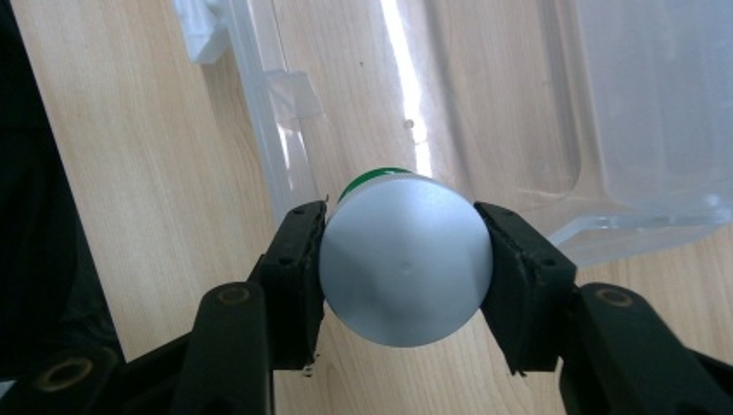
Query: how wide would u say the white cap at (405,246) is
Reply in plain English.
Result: For the white cap at (405,246), the width is 4.0 cm.
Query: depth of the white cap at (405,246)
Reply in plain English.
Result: The camera is separated from the white cap at (405,246) by 8.4 cm.
